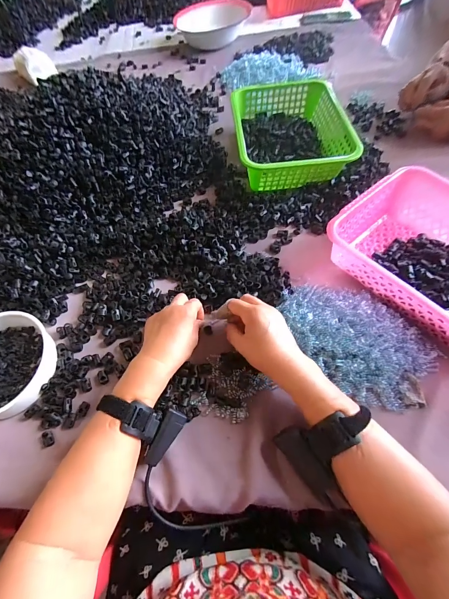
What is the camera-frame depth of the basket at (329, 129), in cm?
60.6
